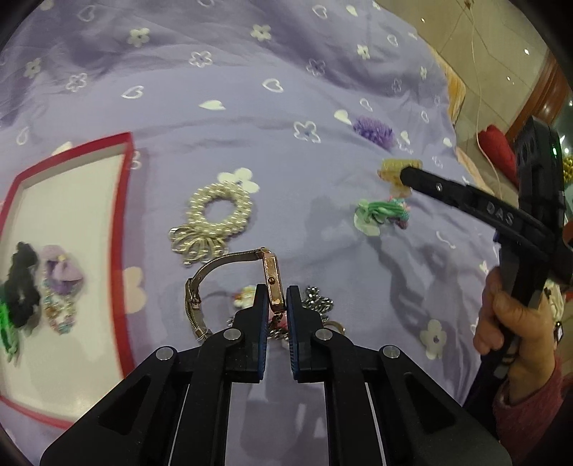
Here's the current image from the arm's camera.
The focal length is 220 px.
Comparing the spot at pixel (391, 130) with the spot at pixel (231, 147), the object at greater depth is the spot at pixel (391, 130).
Comparing the spot at pixel (293, 148) with the spot at pixel (348, 117), the object at greater depth is the spot at pixel (348, 117).
Comparing the spot at pixel (259, 267) with the spot at pixel (284, 192), the object at greater depth is the spot at pixel (284, 192).
The estimated depth of the spot at pixel (95, 180) from the camera is 18.1 cm.
The real-world distance between the spot at pixel (391, 130) and the spot at pixel (259, 267) is approximately 34.7 cm.
The spot at pixel (95, 180) and the spot at pixel (284, 192) sit about 21.8 cm from each other.
